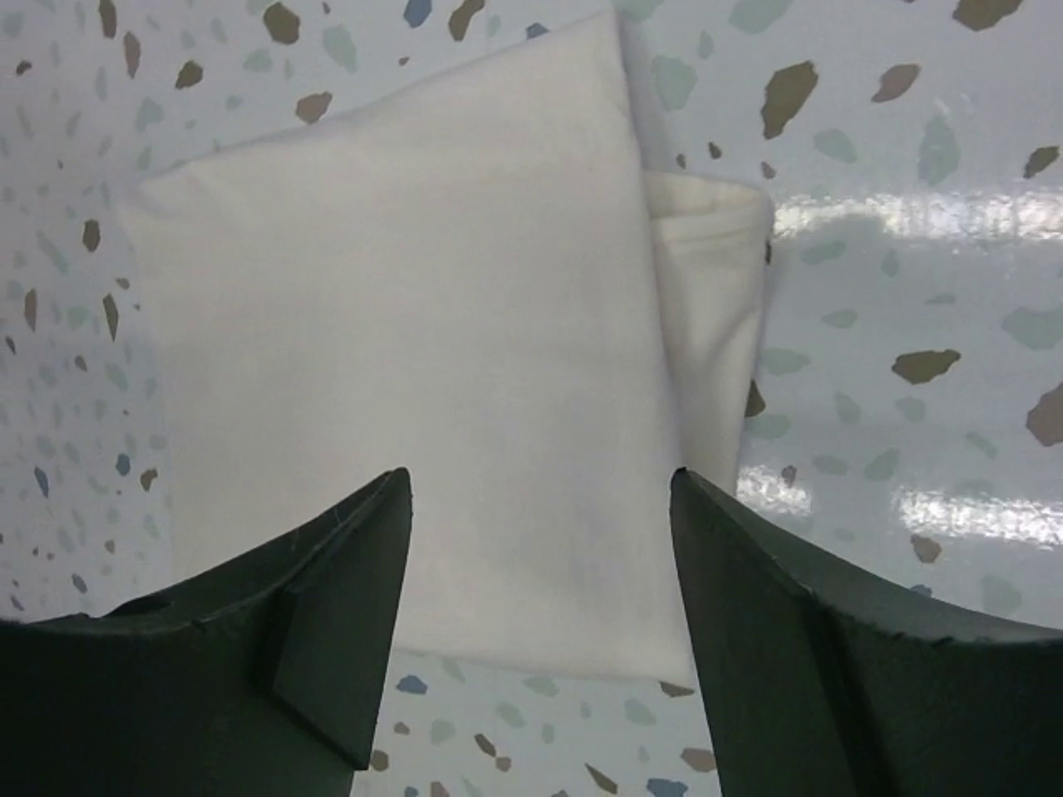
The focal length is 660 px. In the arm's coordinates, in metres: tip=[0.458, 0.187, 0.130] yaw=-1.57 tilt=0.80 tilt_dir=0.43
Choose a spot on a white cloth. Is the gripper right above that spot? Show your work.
White cloth: at (407, 281)
Spot straight below the gripper: (648, 415)
Error right in the picture ~ -0.103 m
Error up in the picture ~ 0.049 m
Picture right, in the arm's axes = (cos(yaw), sin(yaw)) = (cos(-1.57), sin(-1.57)) = (0.001, -1.000)
Picture up, in the arm's axes = (-sin(yaw), cos(yaw)) = (1.000, 0.001)
Move = error right * picture right + error up * picture up = -0.103 * (0.001, -1.000) + 0.049 * (1.000, 0.001) = (0.049, 0.103) m
Goal = tip + move = (0.458, 0.187) + (0.049, 0.103) = (0.507, 0.290) m
Length of the move = sqrt(0.049**2 + 0.103**2) = 0.114 m
Lined up (within 0.02 m)? 0.114 >= 0.02, so no
